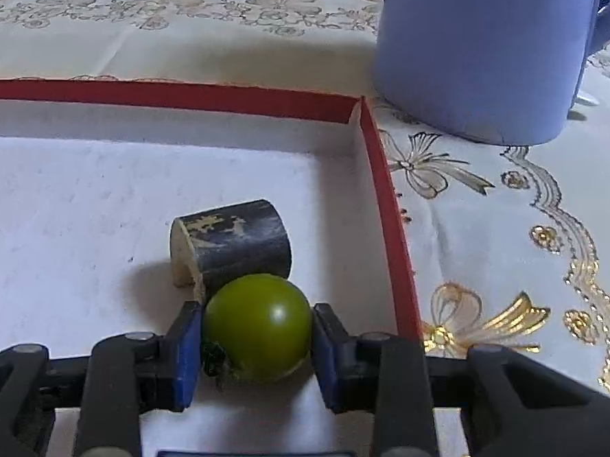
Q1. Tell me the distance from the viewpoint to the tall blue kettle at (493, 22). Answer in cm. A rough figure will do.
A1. 26 centimeters.

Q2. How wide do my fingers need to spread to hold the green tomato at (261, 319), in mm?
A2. 26 millimeters.

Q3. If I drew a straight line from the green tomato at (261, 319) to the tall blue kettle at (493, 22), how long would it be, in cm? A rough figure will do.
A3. 23 centimeters.

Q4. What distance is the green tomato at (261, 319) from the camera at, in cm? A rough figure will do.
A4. 13 centimeters.

